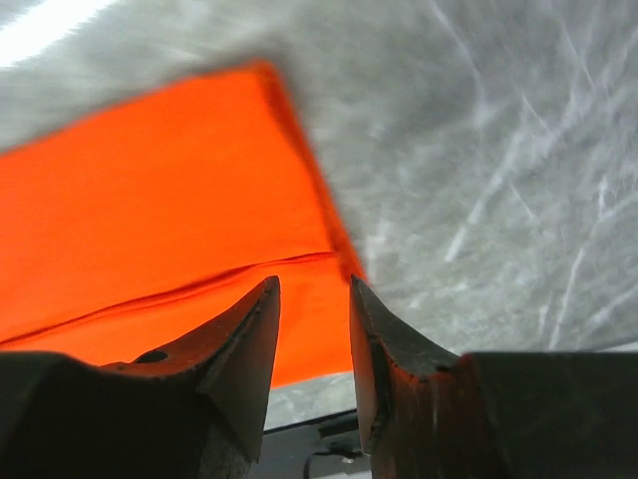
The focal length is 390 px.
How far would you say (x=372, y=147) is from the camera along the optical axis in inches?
7.08

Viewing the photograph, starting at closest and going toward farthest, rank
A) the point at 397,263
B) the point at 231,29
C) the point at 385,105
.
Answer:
1. the point at 231,29
2. the point at 385,105
3. the point at 397,263

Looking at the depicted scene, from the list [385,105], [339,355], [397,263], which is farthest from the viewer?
[339,355]

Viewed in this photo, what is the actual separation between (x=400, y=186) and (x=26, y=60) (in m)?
0.17

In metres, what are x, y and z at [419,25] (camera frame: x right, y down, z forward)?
(0.035, -0.080, 0.148)

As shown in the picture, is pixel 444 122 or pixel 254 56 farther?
pixel 444 122

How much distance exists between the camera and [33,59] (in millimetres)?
151

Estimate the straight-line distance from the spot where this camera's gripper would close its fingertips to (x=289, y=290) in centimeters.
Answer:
8.6

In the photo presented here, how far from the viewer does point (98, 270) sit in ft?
0.71

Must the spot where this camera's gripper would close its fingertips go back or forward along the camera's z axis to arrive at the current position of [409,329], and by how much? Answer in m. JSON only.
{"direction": "back", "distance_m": 0.056}

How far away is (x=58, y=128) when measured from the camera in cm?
16.9

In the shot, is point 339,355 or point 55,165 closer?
point 55,165

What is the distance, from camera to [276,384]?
0.967 feet

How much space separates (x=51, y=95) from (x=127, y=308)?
123mm

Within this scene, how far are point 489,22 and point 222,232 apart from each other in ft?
0.49

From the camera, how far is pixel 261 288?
131 mm

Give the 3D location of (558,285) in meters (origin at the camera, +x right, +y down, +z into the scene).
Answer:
(0.147, 0.031, 0.246)

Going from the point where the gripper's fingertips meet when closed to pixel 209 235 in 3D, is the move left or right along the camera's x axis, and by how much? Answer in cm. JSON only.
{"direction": "left", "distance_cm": 5.5}

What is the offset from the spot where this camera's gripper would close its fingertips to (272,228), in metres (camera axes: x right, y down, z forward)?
(-0.023, -0.023, 0.053)

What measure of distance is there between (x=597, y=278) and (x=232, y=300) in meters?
0.23

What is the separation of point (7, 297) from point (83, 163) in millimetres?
112

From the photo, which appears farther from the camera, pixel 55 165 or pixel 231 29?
pixel 55 165

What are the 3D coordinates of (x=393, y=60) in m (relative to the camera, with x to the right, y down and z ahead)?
(0.026, -0.071, 0.156)

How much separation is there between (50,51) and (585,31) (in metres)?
0.21

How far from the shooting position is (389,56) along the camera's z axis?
154 mm

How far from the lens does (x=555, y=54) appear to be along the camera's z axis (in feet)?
0.51

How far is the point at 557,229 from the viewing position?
21.6cm
